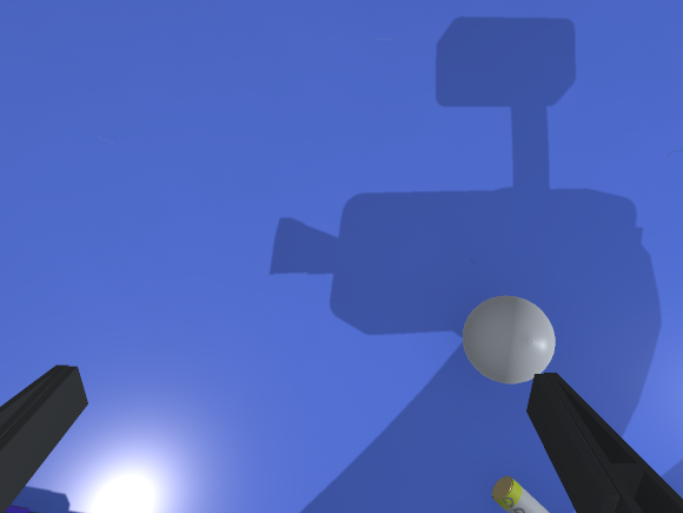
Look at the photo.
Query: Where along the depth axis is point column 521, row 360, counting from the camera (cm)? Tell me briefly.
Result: 20.2 centimeters.
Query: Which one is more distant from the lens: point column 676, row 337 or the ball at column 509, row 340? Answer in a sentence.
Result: Point column 676, row 337 sits farther back.
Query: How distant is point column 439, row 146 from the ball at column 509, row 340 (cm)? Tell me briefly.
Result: 11.4 centimeters or so.
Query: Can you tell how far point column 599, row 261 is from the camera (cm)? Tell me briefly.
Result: Roughly 25.8 centimeters.
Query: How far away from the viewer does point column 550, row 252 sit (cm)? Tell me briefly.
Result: Close to 25.5 centimeters.
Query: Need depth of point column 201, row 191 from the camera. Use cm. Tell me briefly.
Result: 23.6 centimeters or so.
